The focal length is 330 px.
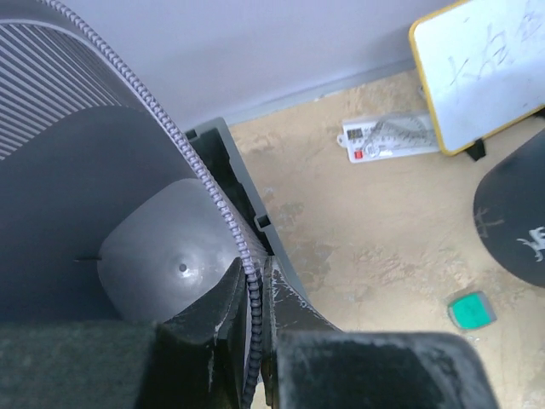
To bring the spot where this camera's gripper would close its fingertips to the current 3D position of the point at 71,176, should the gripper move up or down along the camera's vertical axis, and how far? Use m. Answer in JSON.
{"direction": "up", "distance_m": 0.048}

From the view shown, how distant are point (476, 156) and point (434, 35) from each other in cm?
20.3

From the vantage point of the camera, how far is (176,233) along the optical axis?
0.295m

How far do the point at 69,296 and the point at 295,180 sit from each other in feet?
1.228

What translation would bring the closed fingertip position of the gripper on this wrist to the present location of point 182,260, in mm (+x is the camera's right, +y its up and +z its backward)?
(-76, -23, -149)

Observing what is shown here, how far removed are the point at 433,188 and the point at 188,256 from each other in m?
0.424

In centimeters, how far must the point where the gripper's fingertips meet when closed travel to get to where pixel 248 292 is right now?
3.7

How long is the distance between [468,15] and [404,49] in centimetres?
12.8

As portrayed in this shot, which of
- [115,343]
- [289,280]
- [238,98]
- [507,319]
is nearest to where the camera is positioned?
[115,343]

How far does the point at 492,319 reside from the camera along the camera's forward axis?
459 mm

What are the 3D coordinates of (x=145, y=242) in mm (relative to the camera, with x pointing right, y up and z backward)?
(-118, -31, -296)

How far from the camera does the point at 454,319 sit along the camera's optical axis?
0.470 m

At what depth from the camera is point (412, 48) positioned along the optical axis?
1.595ft

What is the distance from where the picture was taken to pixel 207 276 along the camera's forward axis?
29.7 centimetres

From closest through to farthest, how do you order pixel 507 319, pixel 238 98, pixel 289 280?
1. pixel 289 280
2. pixel 507 319
3. pixel 238 98

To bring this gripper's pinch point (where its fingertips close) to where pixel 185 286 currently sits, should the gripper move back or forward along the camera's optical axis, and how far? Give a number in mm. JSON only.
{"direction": "forward", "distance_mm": 149}

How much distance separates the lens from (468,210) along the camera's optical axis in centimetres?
53.0

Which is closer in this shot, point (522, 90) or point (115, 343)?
point (115, 343)

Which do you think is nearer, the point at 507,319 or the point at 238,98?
the point at 507,319

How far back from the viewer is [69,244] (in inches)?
10.62

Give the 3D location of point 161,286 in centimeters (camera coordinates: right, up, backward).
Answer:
(-10.3, -7.1, -29.6)

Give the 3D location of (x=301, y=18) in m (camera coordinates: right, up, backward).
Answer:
(0.037, 0.276, -0.479)

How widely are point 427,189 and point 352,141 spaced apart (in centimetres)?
14.9

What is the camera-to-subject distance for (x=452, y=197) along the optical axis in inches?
21.19

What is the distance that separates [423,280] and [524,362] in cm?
16.9

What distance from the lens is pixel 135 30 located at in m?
0.414
